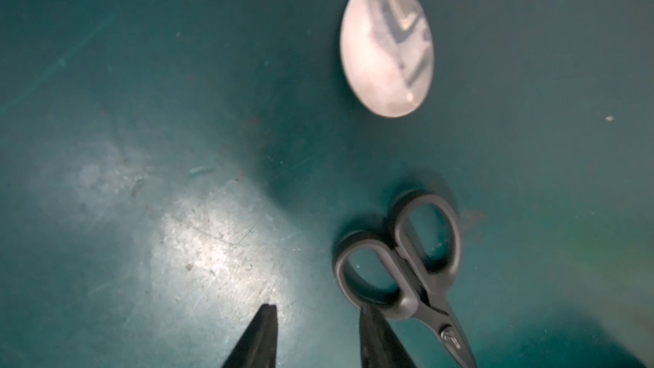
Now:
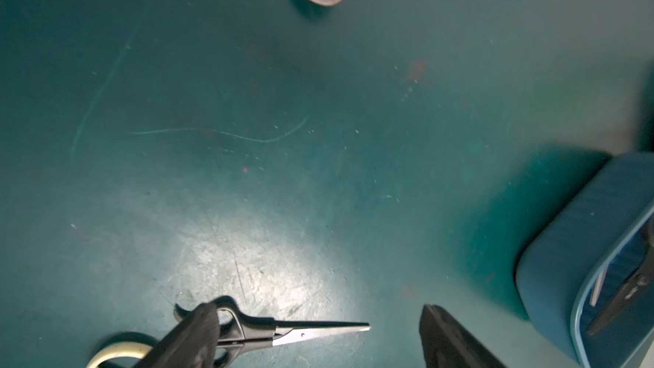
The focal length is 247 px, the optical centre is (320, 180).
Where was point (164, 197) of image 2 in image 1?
[65, 265]
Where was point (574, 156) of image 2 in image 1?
[609, 365]
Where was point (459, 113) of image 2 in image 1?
[496, 282]
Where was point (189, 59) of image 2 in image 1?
[157, 110]
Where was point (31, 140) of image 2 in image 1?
out of view
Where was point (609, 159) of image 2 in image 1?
out of view
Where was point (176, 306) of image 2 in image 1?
out of view
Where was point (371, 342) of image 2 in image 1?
out of view
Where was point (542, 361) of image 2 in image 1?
out of view
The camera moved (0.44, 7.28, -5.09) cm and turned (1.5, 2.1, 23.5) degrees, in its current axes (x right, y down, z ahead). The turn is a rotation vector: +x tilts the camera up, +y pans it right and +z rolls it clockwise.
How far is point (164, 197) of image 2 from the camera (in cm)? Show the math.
Match in image 1: (65, 265)
Lens distortion: small
Without the rotation = (65, 265) rotated by (-1.5, -2.1, -23.5) degrees = (102, 377)
Disparity in y = 377 - 197 = 180 px
Pixels from centre = 377 - 180 = 197 px
Depth = (focal length * move down - pixels from centre * move ahead) / disparity = (247 * 7.28 - 197 * (-5.09)) / 180 = (1798.16 - (-1002.73)) / 180 = 2800.89 / 180 = 15.6 cm
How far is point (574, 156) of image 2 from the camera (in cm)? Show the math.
Match in image 1: (609, 365)
Lens distortion: small, but non-square pixels can throw off triangulation
Depth: about 28.2 cm
